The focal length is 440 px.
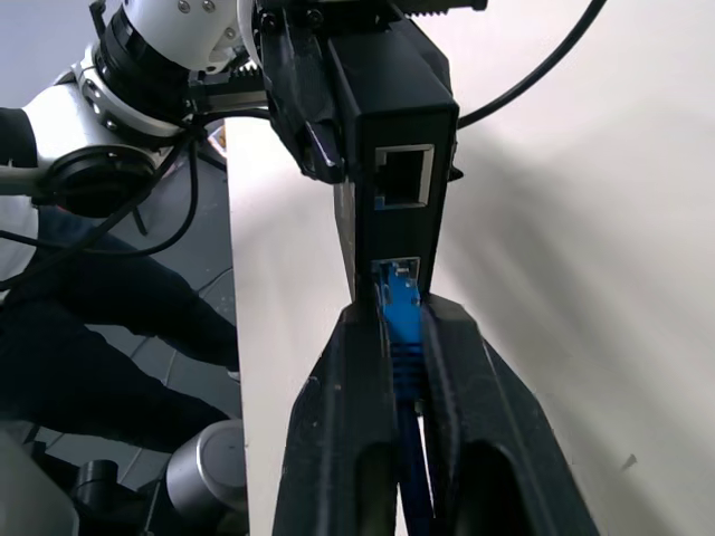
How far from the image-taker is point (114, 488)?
44.2 cm

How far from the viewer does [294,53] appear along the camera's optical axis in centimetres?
9.3

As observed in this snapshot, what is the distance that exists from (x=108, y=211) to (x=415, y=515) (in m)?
0.28

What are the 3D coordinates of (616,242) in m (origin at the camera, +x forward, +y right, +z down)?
(0.210, 0.127, -0.012)

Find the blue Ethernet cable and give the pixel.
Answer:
(399,319)

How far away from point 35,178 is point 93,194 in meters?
0.03

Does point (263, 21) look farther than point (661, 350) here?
No

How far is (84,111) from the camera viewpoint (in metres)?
0.25

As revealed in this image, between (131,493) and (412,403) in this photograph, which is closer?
(412,403)

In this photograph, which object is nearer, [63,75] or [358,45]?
[358,45]

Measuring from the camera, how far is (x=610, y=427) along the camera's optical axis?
0.17 meters

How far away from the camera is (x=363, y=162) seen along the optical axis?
78 mm

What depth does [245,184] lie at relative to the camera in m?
0.41

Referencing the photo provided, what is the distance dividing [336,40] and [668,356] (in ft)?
0.57

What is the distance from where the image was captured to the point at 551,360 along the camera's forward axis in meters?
0.19

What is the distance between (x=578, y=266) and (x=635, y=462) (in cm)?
9.0

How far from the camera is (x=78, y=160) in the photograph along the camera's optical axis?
0.25 metres

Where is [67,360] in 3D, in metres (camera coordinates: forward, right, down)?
(0.676, -0.439, 0.144)
